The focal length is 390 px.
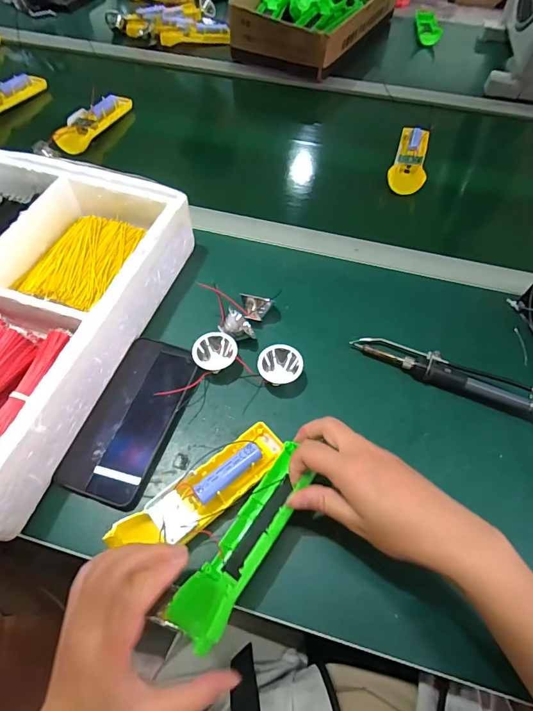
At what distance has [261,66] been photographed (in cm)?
76.3

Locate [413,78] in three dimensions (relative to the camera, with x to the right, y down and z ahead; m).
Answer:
(0.343, -0.646, 0.916)

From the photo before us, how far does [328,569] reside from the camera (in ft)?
1.088

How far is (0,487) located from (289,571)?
0.775 feet

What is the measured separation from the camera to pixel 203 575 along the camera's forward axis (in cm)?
30.4

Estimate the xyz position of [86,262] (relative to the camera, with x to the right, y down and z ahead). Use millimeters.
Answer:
(-202, -104, 440)

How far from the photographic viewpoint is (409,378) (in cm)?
42.2

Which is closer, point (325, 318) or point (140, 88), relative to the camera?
point (325, 318)

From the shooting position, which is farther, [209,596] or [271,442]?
[271,442]

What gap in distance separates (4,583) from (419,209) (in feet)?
4.089

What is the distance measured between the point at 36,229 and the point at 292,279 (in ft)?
0.990

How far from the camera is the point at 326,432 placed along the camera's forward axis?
1.049 ft

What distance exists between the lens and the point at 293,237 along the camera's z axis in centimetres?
52.7

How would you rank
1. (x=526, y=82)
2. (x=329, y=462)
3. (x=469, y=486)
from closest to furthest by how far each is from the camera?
1. (x=329, y=462)
2. (x=469, y=486)
3. (x=526, y=82)

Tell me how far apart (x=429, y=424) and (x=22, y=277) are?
1.527 feet

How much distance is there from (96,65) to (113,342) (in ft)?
3.508

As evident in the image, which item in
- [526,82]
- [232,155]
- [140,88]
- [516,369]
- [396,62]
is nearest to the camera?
[516,369]

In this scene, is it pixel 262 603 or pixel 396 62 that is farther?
pixel 396 62

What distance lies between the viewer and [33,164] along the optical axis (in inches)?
18.99

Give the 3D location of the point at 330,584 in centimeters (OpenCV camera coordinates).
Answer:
(5.4, 19.0, 32.7)

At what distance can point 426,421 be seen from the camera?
394 millimetres

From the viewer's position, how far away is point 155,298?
0.452 m

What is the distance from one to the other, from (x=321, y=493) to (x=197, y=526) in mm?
109
